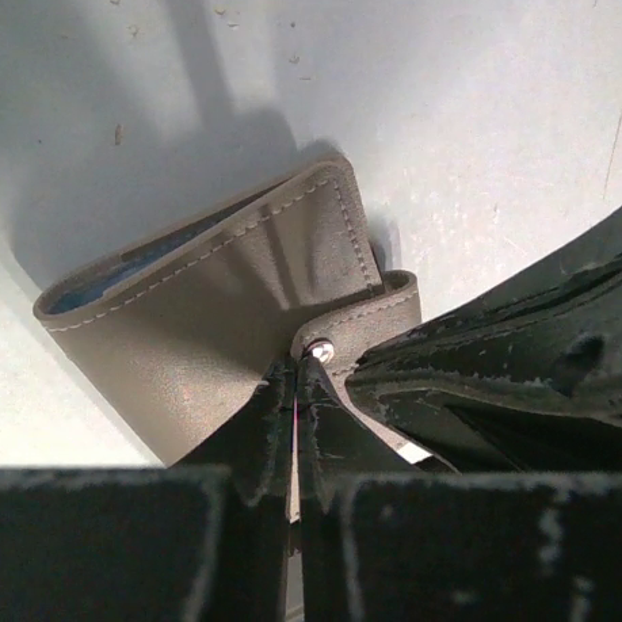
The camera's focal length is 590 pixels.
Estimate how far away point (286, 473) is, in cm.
8.0
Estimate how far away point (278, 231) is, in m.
0.132
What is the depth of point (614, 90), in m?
0.160
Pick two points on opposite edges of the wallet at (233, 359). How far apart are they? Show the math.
True span ≈ 8.4 cm
Endpoints: (118, 411), (415, 278)
Span in the image = √((415 − 118)² + (411 − 278)²) = 325 px
